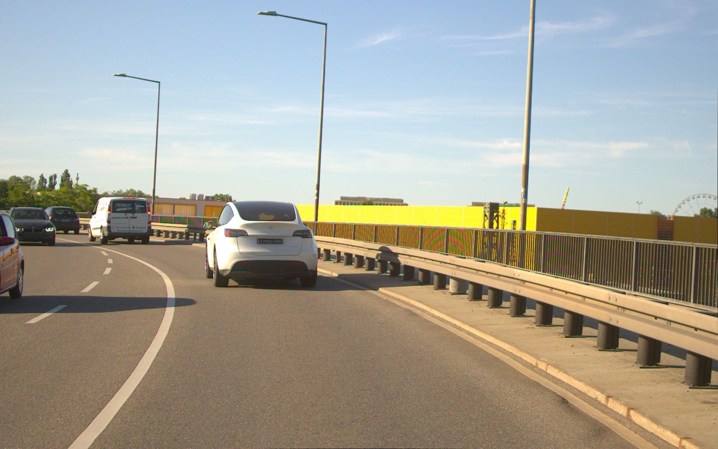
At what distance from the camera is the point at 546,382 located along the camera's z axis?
11.0 m

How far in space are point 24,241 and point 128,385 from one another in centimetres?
1013

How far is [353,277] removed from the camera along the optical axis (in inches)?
1021

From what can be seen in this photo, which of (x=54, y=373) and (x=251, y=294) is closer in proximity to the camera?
(x=54, y=373)

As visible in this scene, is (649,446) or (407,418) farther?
(407,418)

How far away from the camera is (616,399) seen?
983 centimetres

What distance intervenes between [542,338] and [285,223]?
9.42m

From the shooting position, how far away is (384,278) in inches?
963

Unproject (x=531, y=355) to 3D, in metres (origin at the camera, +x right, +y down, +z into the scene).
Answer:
(1.76, 1.35, 12.88)

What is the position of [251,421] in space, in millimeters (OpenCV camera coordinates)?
(-735, 1391, 8930)

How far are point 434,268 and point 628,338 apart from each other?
10279 millimetres

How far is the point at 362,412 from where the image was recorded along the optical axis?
30.6 feet

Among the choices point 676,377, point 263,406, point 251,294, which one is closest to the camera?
point 263,406

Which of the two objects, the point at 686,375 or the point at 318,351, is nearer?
the point at 686,375

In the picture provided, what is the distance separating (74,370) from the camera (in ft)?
37.2

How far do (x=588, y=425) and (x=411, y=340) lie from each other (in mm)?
5790

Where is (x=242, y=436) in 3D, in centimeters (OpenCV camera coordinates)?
(-74, 140, 835)

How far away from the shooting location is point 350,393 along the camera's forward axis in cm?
1032

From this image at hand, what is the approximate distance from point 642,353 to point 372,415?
4.35 m

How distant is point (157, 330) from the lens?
589 inches

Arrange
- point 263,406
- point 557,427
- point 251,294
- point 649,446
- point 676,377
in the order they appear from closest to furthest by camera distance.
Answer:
point 649,446 < point 557,427 < point 263,406 < point 676,377 < point 251,294

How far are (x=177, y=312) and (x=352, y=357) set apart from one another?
5167mm

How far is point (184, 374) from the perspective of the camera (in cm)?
1125
